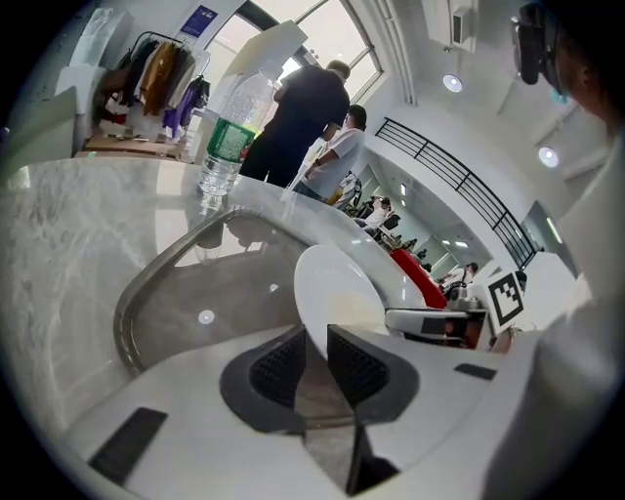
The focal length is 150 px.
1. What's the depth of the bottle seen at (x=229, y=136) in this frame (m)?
The bottle seen at (x=229, y=136) sits about 0.160 m away.
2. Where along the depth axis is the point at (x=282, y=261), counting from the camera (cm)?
The point at (x=282, y=261) sits about 20.5 cm away.
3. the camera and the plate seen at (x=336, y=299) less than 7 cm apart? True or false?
false
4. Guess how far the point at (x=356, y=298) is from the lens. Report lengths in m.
Approximately 0.178 m.
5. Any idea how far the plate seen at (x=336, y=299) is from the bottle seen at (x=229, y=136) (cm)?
Somewhere around 25.9 cm.
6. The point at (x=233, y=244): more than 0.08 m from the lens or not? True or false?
true
